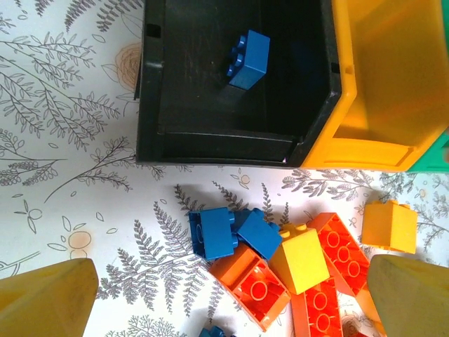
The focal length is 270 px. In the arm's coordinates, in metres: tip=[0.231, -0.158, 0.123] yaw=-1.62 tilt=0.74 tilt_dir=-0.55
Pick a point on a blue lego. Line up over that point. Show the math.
Blue lego: pixel (247, 69)
Where the gripper would land: (168, 244)
Offset right in the image ≈ 0.048 m
Offset up in the image ≈ 0.127 m
Image right, in the arm's axes = (cos(yaw), sin(yaw)) = (cos(-1.62), sin(-1.62)) = (-0.049, -0.999)
Image up, in the arm's axes = (-sin(yaw), cos(yaw)) = (0.999, -0.049)
Move = offset right × image right + offset up × image up = 0.048 × (-0.049, -0.999) + 0.127 × (0.999, -0.049) = (0.125, -0.054) m
Target = tip + move = (0.231, -0.158) + (0.125, -0.054) = (0.356, -0.212) m
Distance to move = √(0.125² + (-0.054)²) = 0.136 m
Already lined up (within 0.02 m)? 0.136 ≥ 0.02, so no
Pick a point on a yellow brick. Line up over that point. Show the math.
Yellow brick: pixel (298, 263)
Where the gripper would land: (168, 244)
Offset right in the image ≈ 0.086 m
Offset up in the image ≈ -0.015 m
Image right, in the arm's axes = (cos(yaw), sin(yaw)) = (cos(-1.62), sin(-1.62)) = (-0.049, -0.999)
Image up, in the arm's axes = (-sin(yaw), cos(yaw)) = (0.999, -0.049)
Move = offset right × image right + offset up × image up = 0.086 × (-0.049, -0.999) + (-0.015) × (0.999, -0.049) = (-0.019, -0.085) m
Target = tip + move = (0.231, -0.158) + (-0.019, -0.085) = (0.212, -0.243) m
Distance to move = √((-0.019)² + (-0.085)²) = 0.087 m
Already lined up (within 0.02 m)? 0.087 ≥ 0.02, so no
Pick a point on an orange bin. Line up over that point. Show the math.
Orange bin: pixel (390, 114)
Where the gripper would land: (168, 244)
Offset right in the image ≈ 0.202 m
Offset up in the image ≈ 0.114 m
Image right, in the arm's axes = (cos(yaw), sin(yaw)) = (cos(-1.62), sin(-1.62)) = (-0.049, -0.999)
Image up, in the arm's axes = (-sin(yaw), cos(yaw)) = (0.999, -0.049)
Move = offset right × image right + offset up × image up = 0.202 × (-0.049, -0.999) + 0.114 × (0.999, -0.049) = (0.104, -0.207) m
Target = tip + move = (0.231, -0.158) + (0.104, -0.207) = (0.335, -0.365) m
Distance to move = √(0.104² + (-0.207)²) = 0.232 m
Already lined up (within 0.02 m)? 0.232 ≥ 0.02, so no
